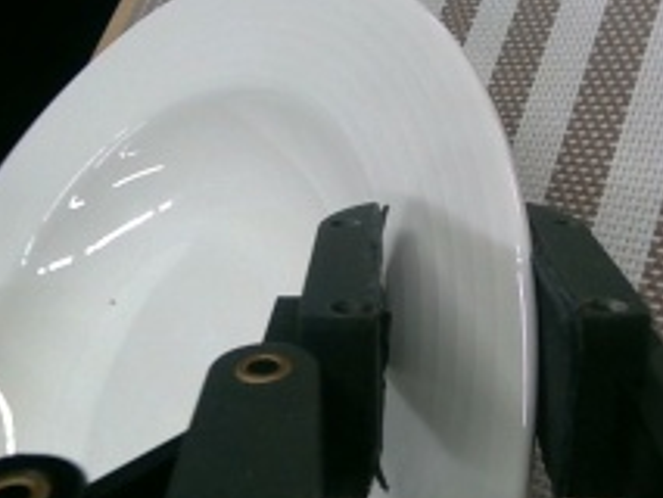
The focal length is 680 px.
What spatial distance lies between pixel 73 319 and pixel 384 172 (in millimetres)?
139

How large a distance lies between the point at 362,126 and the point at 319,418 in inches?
2.18

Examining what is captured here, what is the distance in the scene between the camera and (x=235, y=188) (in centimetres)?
17.4

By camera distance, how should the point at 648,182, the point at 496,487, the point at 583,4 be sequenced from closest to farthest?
the point at 496,487
the point at 648,182
the point at 583,4

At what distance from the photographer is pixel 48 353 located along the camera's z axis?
8.04 inches

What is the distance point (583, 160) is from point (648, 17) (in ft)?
0.105

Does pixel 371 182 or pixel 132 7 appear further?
pixel 132 7

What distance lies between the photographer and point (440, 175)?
8.6cm

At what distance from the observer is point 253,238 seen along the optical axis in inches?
6.62

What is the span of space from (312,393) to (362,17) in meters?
0.072

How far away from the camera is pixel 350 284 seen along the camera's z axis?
7.5 cm

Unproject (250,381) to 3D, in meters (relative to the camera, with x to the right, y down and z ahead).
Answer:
(-0.008, 0.013, 0.067)

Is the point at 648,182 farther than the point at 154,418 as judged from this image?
No

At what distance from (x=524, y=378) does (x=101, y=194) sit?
15.8 centimetres

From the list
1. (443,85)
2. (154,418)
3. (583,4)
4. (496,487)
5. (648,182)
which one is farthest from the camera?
(154,418)

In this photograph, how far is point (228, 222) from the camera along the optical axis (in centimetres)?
17.6

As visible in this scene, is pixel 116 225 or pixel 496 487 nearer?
pixel 496 487

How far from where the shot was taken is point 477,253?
3.08 inches

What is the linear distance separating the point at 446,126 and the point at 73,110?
152 millimetres

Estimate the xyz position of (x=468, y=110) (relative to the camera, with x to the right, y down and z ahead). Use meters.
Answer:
(0.017, -0.018, 0.084)

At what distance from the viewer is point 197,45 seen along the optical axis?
17.3 centimetres

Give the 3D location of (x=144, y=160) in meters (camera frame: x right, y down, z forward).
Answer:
(-0.051, -0.025, 0.190)

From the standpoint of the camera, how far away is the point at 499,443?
0.069m
